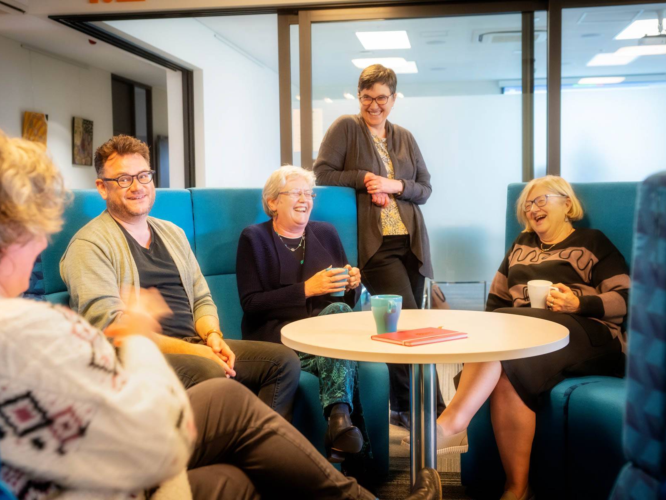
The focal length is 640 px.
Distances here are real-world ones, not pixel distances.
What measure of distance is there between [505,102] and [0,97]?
13.8ft

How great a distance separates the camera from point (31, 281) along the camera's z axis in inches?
80.0

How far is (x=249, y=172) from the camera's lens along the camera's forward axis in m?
7.02

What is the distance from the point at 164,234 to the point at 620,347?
156cm

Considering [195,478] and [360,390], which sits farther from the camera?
[360,390]

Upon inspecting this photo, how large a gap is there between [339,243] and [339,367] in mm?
780

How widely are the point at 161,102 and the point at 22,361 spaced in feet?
25.7

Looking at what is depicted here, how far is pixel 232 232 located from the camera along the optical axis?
2.74 metres

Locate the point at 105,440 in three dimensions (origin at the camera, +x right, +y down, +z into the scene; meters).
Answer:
(-0.28, 0.23, 0.78)

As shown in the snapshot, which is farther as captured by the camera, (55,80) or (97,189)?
(55,80)

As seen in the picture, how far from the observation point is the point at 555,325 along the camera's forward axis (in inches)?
68.3

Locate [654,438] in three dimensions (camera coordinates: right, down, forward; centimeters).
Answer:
(42, 25, 85)

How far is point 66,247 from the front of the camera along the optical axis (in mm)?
2144

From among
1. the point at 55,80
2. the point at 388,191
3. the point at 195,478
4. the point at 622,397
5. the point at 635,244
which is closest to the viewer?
the point at 635,244

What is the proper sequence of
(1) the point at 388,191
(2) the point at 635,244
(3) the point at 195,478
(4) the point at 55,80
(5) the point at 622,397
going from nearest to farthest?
(2) the point at 635,244 → (3) the point at 195,478 → (5) the point at 622,397 → (1) the point at 388,191 → (4) the point at 55,80

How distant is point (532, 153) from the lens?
4097 millimetres

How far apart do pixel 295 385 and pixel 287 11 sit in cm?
288

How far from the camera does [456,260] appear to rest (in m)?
4.20

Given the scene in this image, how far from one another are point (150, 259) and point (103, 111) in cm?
556

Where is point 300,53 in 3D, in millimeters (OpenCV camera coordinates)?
(-207, -1243, 4043)

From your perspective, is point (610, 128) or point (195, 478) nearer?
point (195, 478)

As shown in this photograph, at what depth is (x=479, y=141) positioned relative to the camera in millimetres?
4145

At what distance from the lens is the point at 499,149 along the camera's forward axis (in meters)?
4.14
